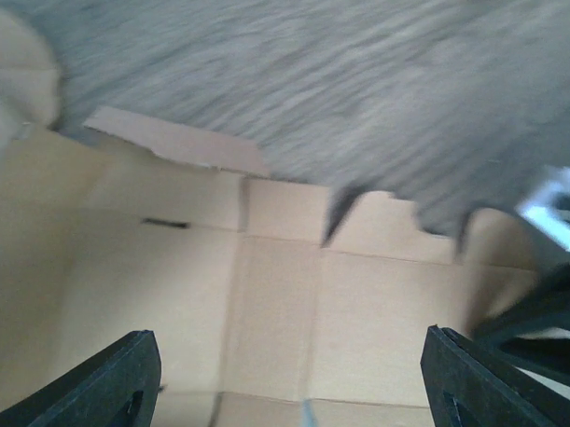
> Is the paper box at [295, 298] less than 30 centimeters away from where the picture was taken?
yes
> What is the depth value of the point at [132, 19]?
about 27.4 centimeters
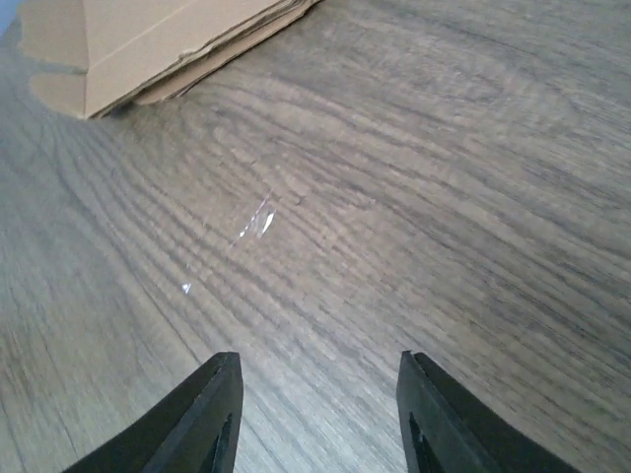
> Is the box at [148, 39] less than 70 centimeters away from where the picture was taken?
yes
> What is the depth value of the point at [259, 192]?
about 22.3 centimeters
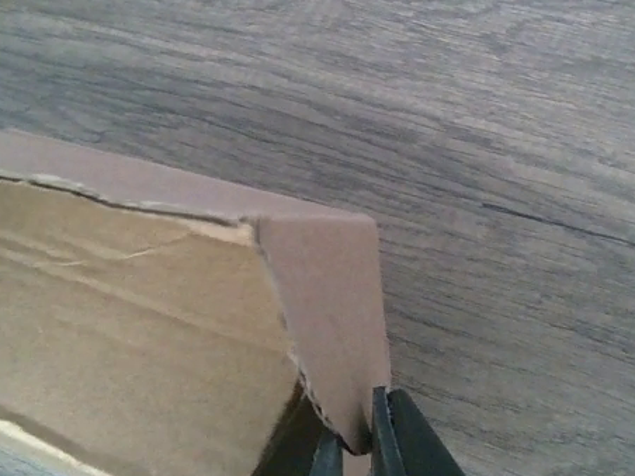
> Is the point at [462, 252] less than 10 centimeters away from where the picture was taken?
no
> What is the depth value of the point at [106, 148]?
about 25.8 centimeters
